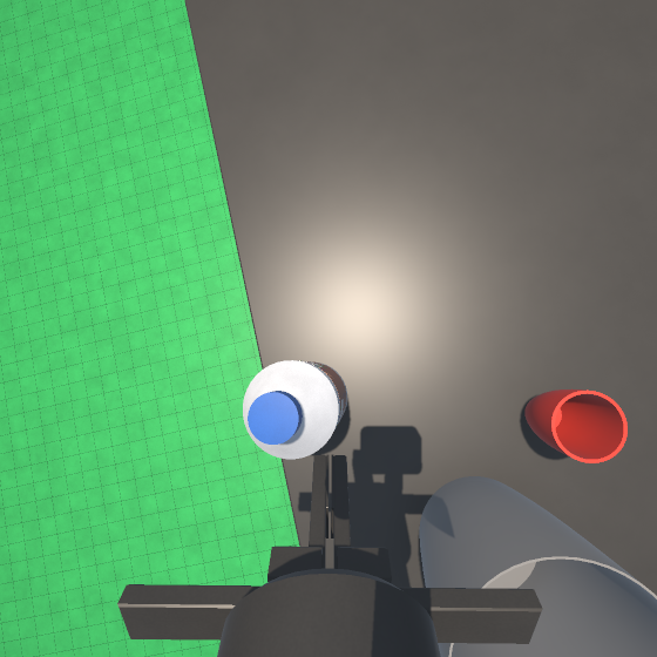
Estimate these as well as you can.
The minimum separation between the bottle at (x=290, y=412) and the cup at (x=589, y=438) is 154 millimetres.
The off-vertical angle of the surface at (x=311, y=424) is 34 deg.
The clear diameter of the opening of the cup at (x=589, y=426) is 47 millimetres.
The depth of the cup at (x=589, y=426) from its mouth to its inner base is 73 millimetres.
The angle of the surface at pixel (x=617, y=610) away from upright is 1 deg.
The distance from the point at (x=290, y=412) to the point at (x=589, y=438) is 250 millimetres.
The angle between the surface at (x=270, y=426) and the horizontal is 0 deg.
